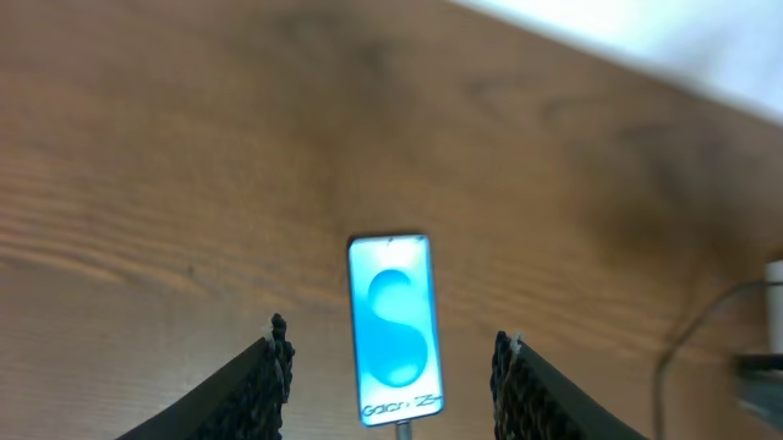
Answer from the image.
the phone at (389, 262) camera range = 0.356 metres
lateral move to align with the phone at (389, 262) = left by 0.005 metres
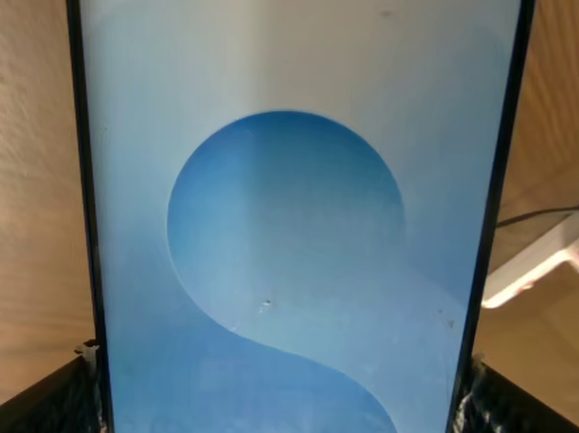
the phone at (297, 113) camera range = 0.071 metres
lateral move to align with the phone at (297, 113) = right by 0.003 metres
